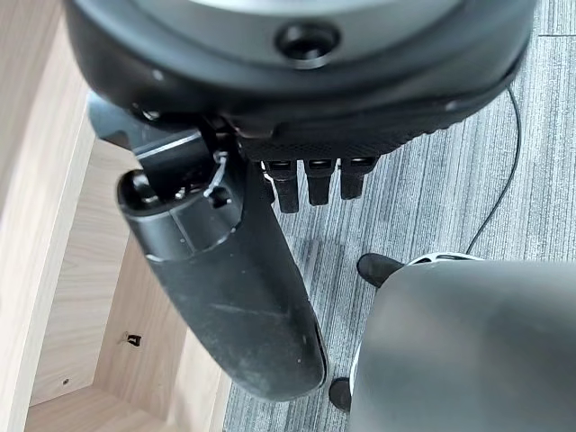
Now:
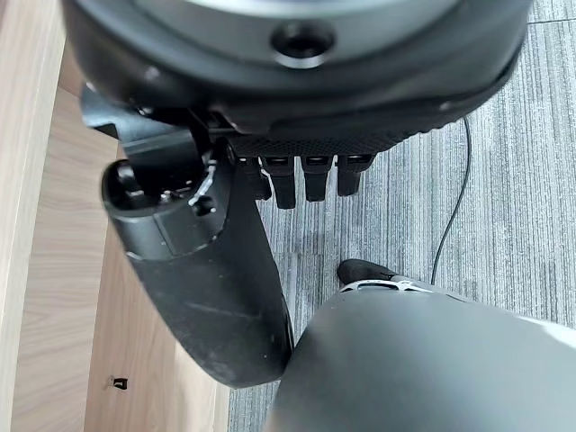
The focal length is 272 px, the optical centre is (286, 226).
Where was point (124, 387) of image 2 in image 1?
[137, 344]
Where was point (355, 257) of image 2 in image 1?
[377, 252]
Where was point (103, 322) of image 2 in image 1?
[125, 280]
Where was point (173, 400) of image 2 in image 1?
[181, 362]
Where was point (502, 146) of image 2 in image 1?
[548, 158]
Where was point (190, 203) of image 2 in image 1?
moved
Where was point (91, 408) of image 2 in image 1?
[103, 359]
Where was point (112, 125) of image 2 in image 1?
on the gripper
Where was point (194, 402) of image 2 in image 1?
[202, 368]
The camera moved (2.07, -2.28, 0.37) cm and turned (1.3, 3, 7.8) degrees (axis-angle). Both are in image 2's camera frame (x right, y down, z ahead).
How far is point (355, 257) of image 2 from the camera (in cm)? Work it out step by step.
Match in image 1: (377, 252)
Lens distortion: small
Corrected for the turn = (377, 252) rotated by (-1.3, -3, -7.8) degrees = (365, 246)
Shift in y = 246 − 257 = -11 px
Pixels from centre = 246 − 226 = 20 px
Depth = (focal length × move down − pixels from centre × move ahead) ÷ shift = (272 × (-2.28) − 20 × 0.37) ÷ (-11) = (-620.16 − 7.4) ÷ (-11) = -627.56 ÷ (-11) = 57.1 cm
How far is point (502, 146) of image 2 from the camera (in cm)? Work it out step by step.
Match in image 1: (548, 158)
Lens distortion: small
Corrected for the turn = (548, 158) rotated by (-1.3, -3, -7.8) degrees = (510, 135)
Shift in y = 135 − 146 = -11 px
Pixels from centre = 135 − 226 = -91 px
Depth = (focal length × move down − pixels from centre × move ahead) ÷ shift = (272 × (-2.28) − (-91) × 0.37) ÷ (-11) = (-620.16 − (-33.67)) ÷ (-11) = -586.49 ÷ (-11) = 53.3 cm
